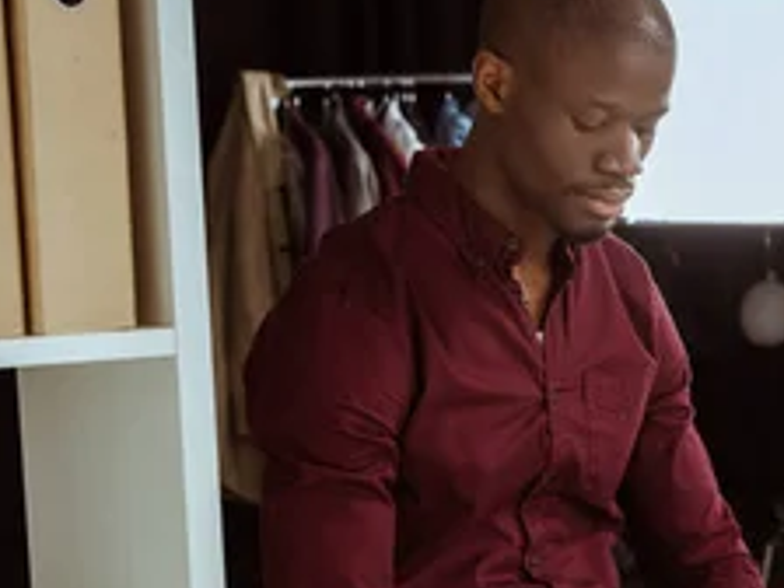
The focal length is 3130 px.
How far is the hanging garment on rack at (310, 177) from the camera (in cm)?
752.0
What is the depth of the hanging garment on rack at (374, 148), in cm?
762.1
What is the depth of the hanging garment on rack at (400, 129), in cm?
763.3
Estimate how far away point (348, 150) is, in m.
7.56
